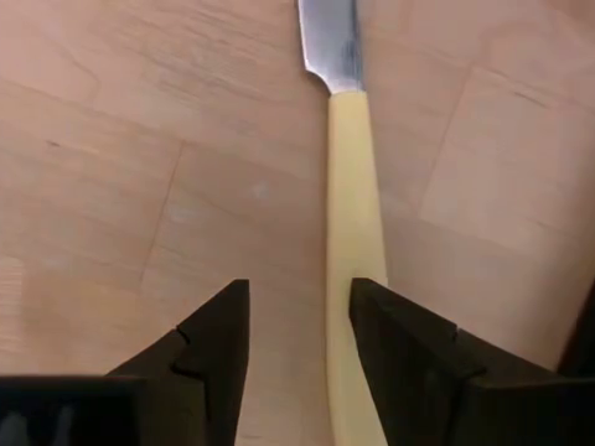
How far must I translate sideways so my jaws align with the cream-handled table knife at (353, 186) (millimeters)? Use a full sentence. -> The off-center distance of the cream-handled table knife at (353, 186) from the gripper centerline is 18mm right.
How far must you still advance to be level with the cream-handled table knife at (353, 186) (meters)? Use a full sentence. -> The forward offset of the cream-handled table knife at (353, 186) from the gripper's fingertips along the approach axis is 0.024m.
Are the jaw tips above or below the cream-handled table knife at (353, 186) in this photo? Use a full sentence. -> In the photo, the jaw tips are below the cream-handled table knife at (353, 186).
